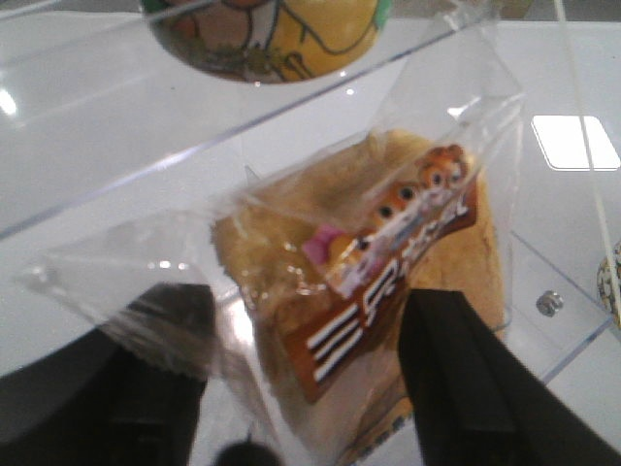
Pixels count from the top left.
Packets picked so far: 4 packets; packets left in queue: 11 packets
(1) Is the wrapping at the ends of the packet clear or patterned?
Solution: Clear
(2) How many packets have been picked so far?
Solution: 4 packets
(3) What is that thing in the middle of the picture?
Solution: A brown, bread-like snack in plastic
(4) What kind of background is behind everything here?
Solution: A plain, pale white surface
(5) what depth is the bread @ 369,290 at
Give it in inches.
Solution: 3.9 inches
